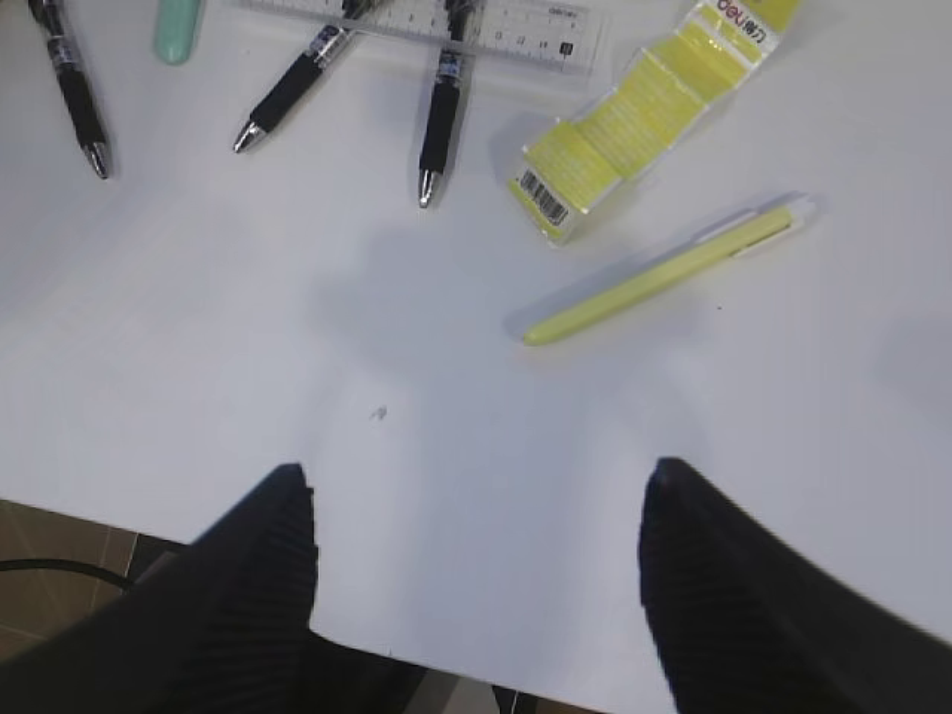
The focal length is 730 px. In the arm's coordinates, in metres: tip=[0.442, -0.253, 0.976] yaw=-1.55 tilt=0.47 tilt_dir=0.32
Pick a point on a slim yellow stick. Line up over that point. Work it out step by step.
Slim yellow stick: at (670, 274)
Spot straight below the gripper: (530, 398)
Gap right in the picture ≈ 0.057 m
Gap up in the picture ≈ 0.051 m
Picture right, in the arm's axes = (cos(yaw), sin(yaw)) = (cos(-1.55), sin(-1.55)) = (0.021, -1.000)
Picture up, in the arm's axes = (-sin(yaw), cos(yaw)) = (1.000, 0.021)
Move = gap right · picture right + gap up · picture up = 0.057 · (0.021, -1.000) + 0.051 · (1.000, 0.021) = (0.052, -0.056) m
Target = tip + move = (0.442, -0.253) + (0.052, -0.056) = (0.494, -0.309) m
Distance to move = √(0.052² + (-0.056)²) = 0.076 m
Lined up already (within 0.02 m)? 0.076 ≥ 0.02, so no
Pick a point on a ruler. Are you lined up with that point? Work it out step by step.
Ruler: at (491, 23)
Spot straight below the gripper: (530, 398)
Gap right in the picture ≈ -0.017 m
Gap up in the picture ≈ 0.163 m
Picture right, in the arm's axes = (cos(yaw), sin(yaw)) = (cos(-1.55), sin(-1.55)) = (0.021, -1.000)
Picture up, in the arm's axes = (-sin(yaw), cos(yaw)) = (1.000, 0.021)
Move = gap right · picture right + gap up · picture up = -0.017 · (0.021, -1.000) + 0.163 · (1.000, 0.021) = (0.163, 0.020) m
Target = tip + move = (0.442, -0.253) + (0.163, 0.020) = (0.605, -0.233) m
Distance to move = √(0.163² + 0.020²) = 0.164 m
Lined up (within 0.02 m)? 0.164 ≥ 0.02, so no
